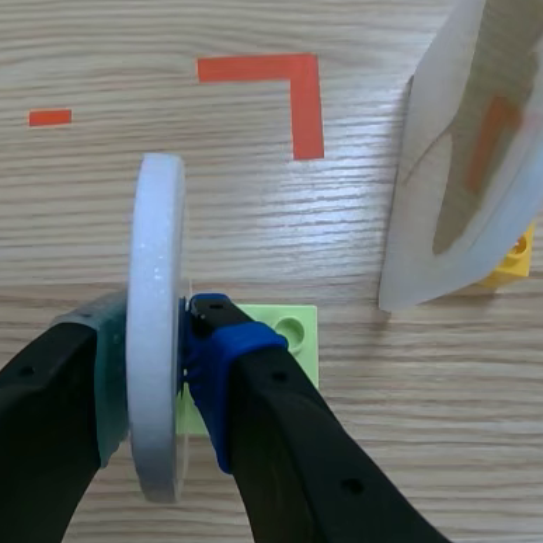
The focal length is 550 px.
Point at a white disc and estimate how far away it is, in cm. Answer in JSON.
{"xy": [153, 278], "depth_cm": 8.6}
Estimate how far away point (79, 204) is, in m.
0.196
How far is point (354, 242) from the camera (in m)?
0.191
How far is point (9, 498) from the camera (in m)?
0.076
